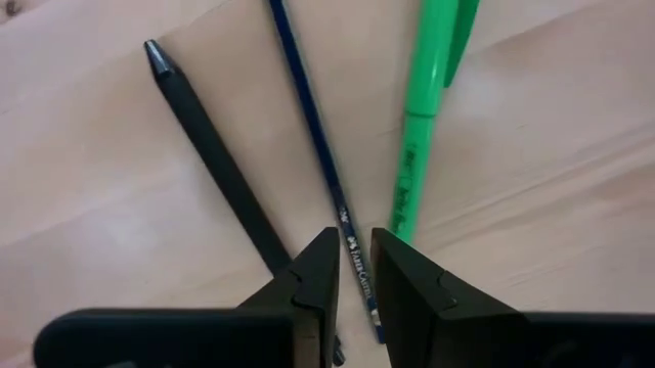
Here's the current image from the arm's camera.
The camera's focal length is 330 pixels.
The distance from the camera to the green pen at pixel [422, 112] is 0.110 m.
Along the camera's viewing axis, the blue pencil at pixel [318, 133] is 0.121 m out.
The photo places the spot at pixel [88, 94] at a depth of 0.118 m.
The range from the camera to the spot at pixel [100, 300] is 0.147 m.
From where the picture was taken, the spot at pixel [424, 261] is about 0.080 m away.
